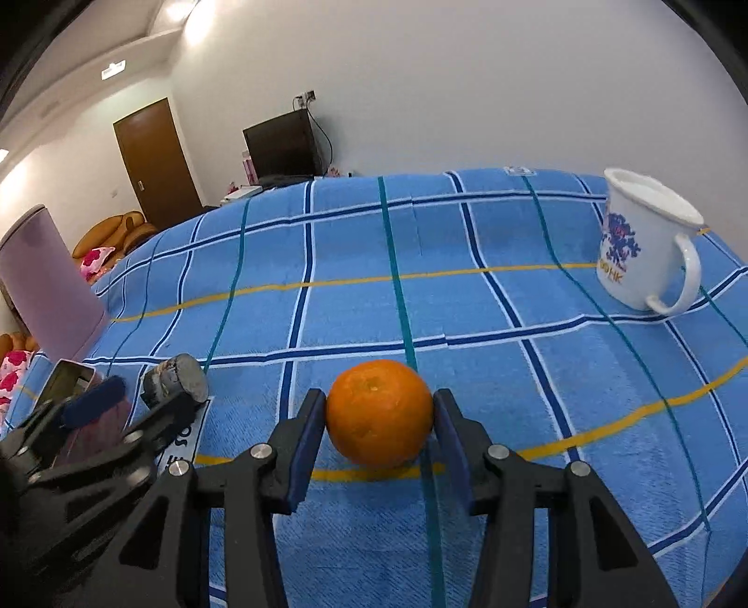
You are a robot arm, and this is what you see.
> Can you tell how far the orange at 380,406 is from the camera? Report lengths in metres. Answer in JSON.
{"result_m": 0.102}
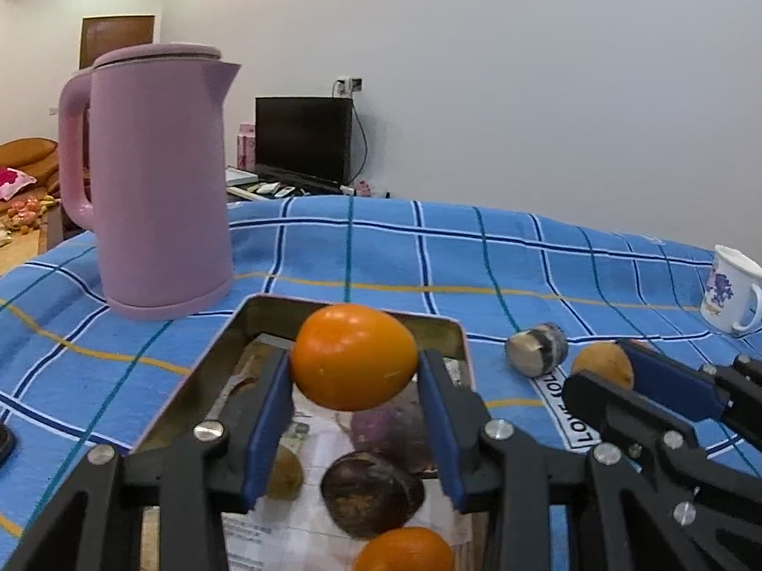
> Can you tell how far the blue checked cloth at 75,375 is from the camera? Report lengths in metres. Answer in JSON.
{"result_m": 0.205}
